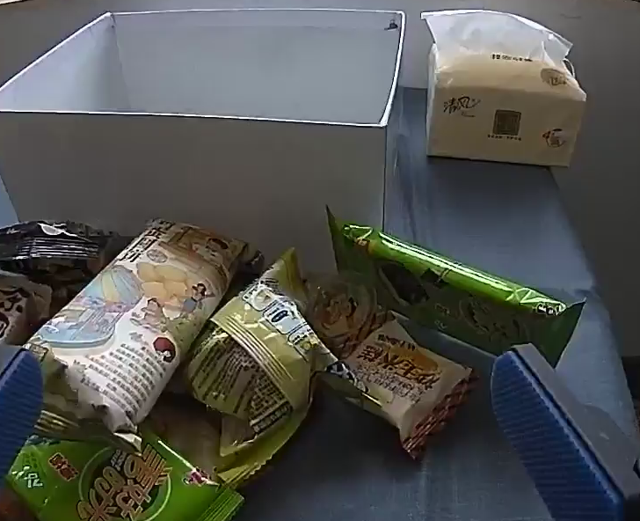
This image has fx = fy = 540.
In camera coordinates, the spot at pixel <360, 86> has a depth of 469 mm.
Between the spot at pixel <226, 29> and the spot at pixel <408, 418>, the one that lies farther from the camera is the spot at pixel <226, 29>.
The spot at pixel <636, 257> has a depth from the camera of 702 mm.
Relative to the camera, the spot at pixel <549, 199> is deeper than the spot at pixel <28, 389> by 328 mm.
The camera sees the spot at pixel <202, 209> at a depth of 342 mm.
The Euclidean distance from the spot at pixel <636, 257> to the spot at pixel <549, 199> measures 396 mm.
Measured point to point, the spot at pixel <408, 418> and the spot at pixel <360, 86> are 311 mm apart.
